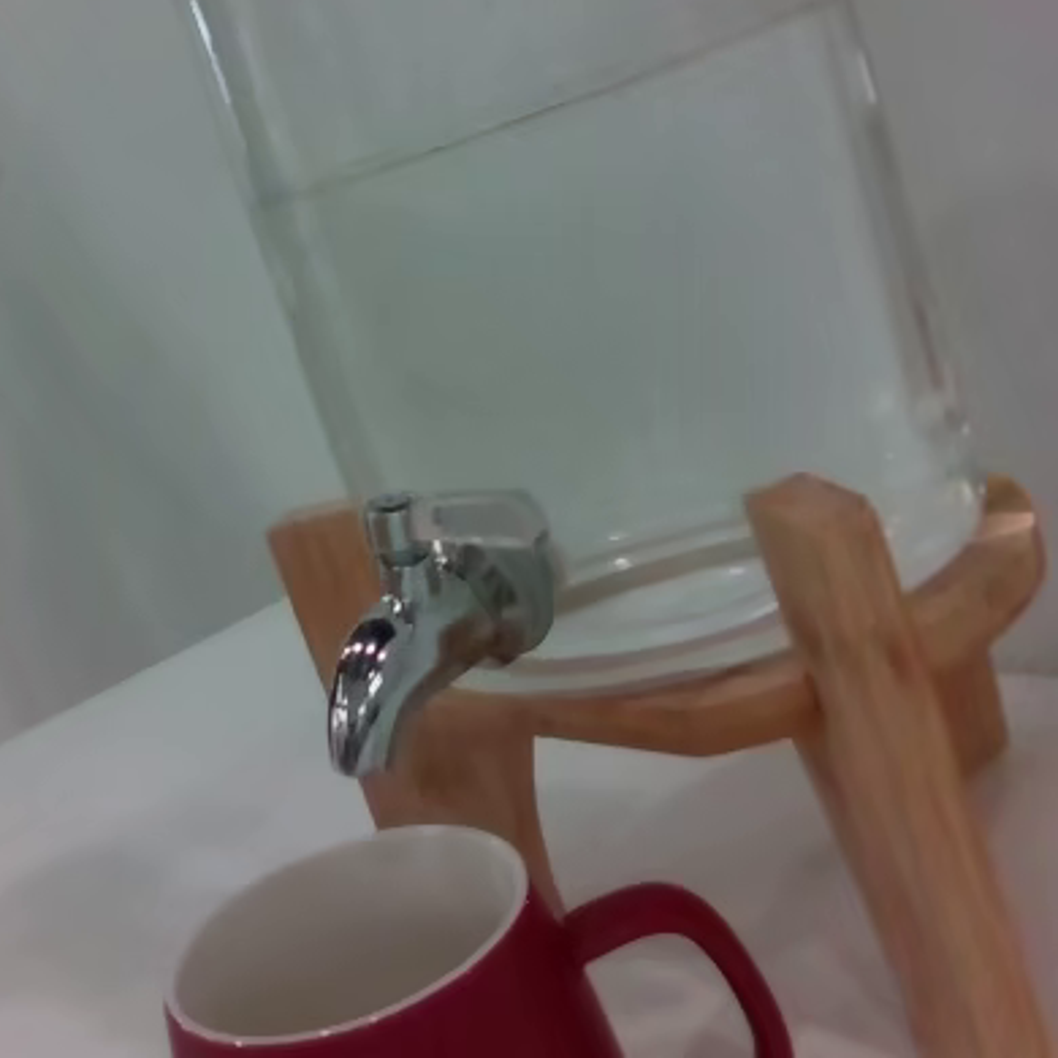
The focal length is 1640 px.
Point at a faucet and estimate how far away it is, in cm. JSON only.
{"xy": [470, 571], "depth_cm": 37.9}
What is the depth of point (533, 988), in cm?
33.6
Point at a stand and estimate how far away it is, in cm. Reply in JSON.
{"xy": [885, 703], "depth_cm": 34.2}
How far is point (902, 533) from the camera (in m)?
0.374
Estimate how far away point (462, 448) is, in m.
0.384
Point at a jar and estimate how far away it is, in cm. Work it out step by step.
Location: (519, 12)
Endpoints: (269, 266), (874, 91)
Size in pixels = √((874 - 269)² + (266 - 91)²) = 630 px
True size ≈ 14.6 cm
Distance = focal length · true size / size in pixels = 1640 · 14.6 / 630 = 38.0 cm
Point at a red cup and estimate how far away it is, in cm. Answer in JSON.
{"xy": [405, 942], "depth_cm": 39.6}
